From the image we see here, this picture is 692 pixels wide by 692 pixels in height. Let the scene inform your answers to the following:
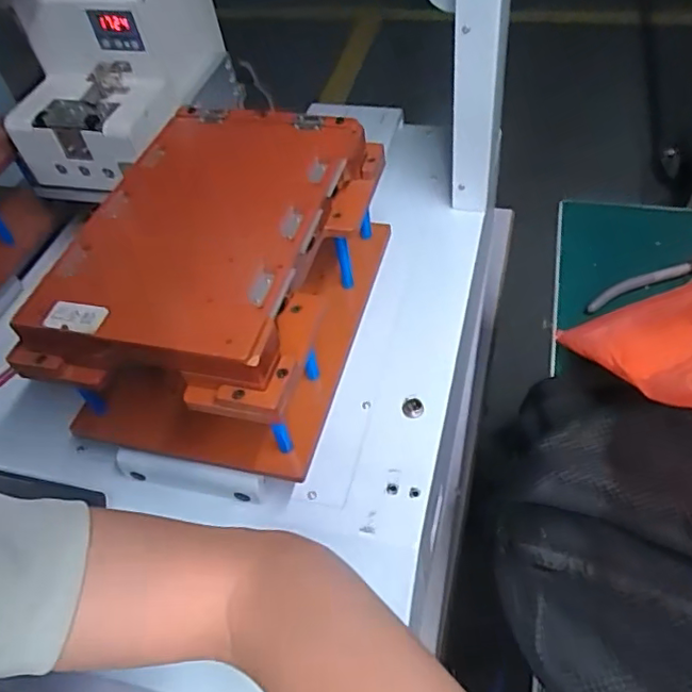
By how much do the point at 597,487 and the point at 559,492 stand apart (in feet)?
0.085

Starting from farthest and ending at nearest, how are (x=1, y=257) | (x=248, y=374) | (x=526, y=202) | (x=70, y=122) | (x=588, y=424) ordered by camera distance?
(x=526, y=202), (x=1, y=257), (x=70, y=122), (x=588, y=424), (x=248, y=374)

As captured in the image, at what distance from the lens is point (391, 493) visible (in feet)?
1.557

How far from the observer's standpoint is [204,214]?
456mm

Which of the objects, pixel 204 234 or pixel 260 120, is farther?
pixel 260 120

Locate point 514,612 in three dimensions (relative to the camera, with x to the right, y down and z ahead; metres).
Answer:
(0.109, 0.171, 0.391)

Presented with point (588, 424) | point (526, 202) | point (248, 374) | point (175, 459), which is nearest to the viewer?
point (248, 374)

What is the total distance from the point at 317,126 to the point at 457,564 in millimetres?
489

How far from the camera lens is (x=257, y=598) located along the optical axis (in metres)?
0.291

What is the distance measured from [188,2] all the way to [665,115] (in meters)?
1.499

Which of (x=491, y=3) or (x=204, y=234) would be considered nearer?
(x=204, y=234)

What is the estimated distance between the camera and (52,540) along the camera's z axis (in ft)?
0.915

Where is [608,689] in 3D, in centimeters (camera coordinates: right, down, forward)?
(15.3, 19.9, 35.2)

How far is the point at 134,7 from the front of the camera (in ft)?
1.735

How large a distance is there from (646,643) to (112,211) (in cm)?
45.5

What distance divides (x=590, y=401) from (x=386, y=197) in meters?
0.350

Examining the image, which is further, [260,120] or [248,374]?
[260,120]

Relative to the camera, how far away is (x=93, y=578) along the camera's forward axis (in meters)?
0.287

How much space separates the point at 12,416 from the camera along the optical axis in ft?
1.899

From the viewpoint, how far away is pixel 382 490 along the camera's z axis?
18.79 inches

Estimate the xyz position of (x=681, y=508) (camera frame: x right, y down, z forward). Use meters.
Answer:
(0.215, 0.104, 0.384)

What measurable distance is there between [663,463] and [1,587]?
379mm

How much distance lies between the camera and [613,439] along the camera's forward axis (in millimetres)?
413
